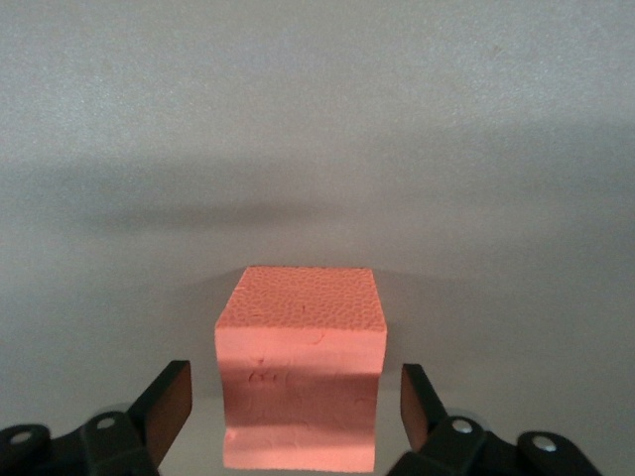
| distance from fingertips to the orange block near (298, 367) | 36 mm. |
